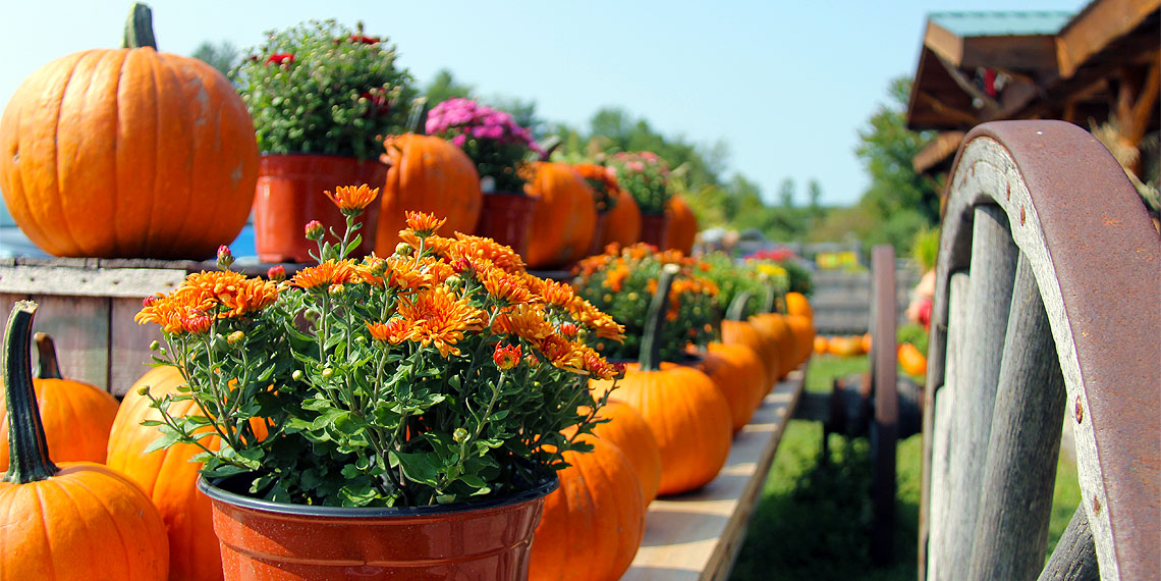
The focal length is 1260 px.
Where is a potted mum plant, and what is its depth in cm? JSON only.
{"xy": [318, 124], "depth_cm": 176.4}
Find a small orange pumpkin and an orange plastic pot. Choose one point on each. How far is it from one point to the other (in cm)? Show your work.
Small orange pumpkin: at (426, 188), depth ≈ 196.8 cm
Orange plastic pot: at (308, 202), depth ≈ 177.7 cm
Gap across the image ≈ 14.8 cm
Depth gap = 196.8 - 177.7 = 19.1 cm
Distance = sqrt(gap across the image^2 + depth gap^2) = sqrt(14.8^2 + 19.1^2) = 24.2 cm
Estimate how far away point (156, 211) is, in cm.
169.0
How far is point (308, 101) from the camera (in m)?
1.762
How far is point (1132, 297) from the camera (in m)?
1.058
